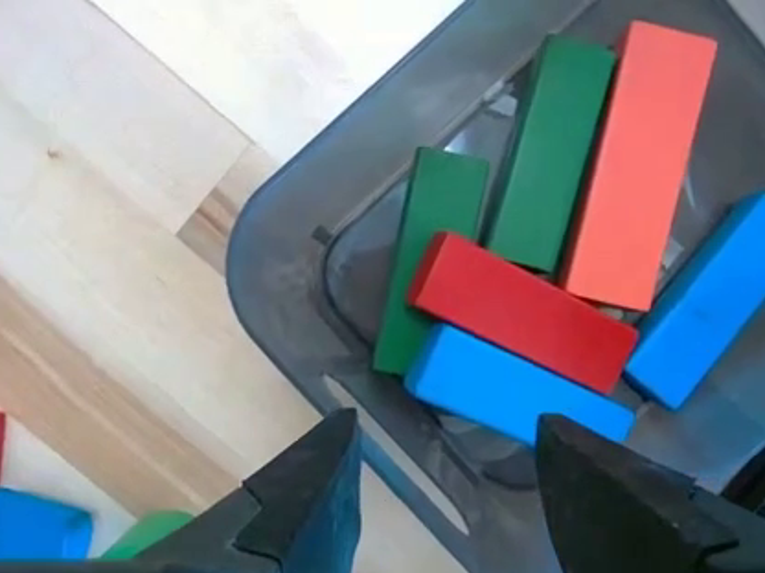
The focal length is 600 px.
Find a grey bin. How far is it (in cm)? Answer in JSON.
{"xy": [319, 221], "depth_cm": 21.1}
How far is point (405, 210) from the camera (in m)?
0.193
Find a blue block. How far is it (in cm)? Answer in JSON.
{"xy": [723, 285], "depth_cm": 19.5}
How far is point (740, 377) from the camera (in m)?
0.217
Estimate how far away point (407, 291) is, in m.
0.192
